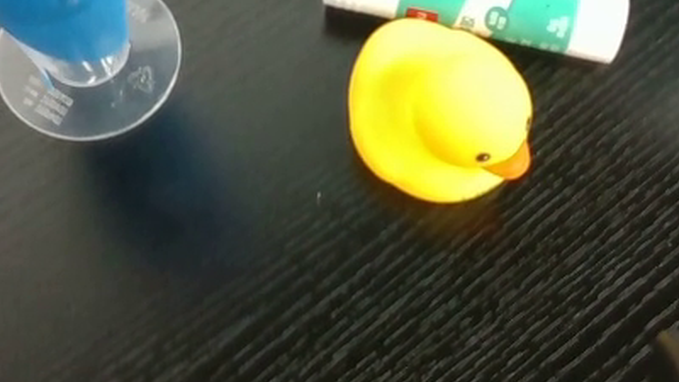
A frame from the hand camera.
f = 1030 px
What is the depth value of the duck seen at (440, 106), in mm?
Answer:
251 millimetres.
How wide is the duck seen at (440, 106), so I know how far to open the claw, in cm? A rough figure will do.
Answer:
5 centimetres.
